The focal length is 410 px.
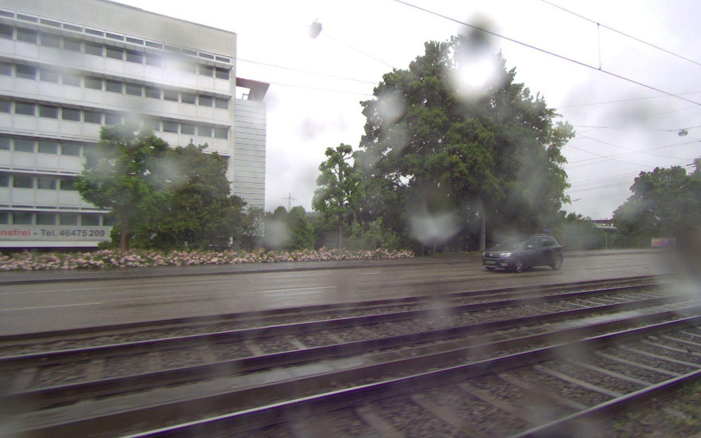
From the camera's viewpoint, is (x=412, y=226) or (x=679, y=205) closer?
(x=412, y=226)

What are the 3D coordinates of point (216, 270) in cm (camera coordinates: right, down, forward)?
(-547, 202, 1696)

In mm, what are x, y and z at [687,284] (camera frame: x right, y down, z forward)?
(10831, 2020, 12544)

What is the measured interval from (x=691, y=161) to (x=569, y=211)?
29219 mm

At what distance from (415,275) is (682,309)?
25.6 feet

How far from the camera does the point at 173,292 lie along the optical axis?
10.8 m

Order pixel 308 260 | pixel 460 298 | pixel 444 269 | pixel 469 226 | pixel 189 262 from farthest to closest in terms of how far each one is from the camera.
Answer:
pixel 469 226 → pixel 308 260 → pixel 189 262 → pixel 444 269 → pixel 460 298

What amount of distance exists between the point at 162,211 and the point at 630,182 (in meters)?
62.4

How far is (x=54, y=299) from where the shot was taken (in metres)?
9.62

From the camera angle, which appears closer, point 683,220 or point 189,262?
point 189,262

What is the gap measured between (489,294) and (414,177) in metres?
16.9

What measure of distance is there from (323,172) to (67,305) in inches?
646

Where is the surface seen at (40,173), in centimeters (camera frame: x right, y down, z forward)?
(-3050, -426, 4185)

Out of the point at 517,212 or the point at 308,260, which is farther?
the point at 517,212

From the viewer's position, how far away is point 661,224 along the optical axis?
52709 mm

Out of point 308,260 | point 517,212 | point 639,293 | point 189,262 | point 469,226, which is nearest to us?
point 639,293

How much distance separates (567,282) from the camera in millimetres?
12122

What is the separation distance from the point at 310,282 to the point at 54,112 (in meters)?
42.6

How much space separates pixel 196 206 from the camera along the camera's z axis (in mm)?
32931

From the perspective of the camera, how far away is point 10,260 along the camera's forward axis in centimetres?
1684

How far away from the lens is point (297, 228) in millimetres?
74342

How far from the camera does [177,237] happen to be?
102 feet

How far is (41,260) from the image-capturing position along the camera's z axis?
17301mm
